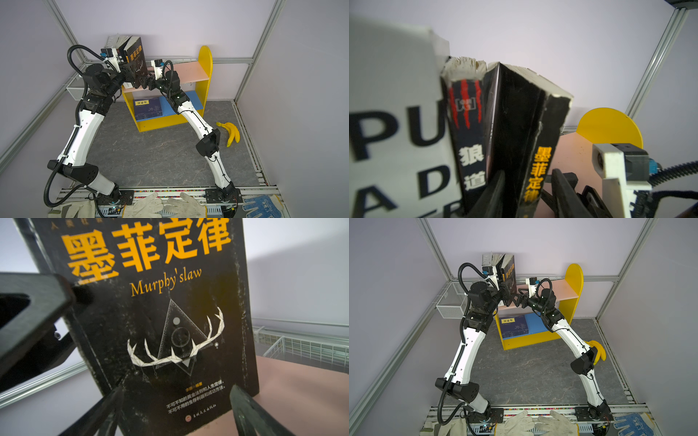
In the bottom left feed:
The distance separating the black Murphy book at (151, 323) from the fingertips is 0.05 m.
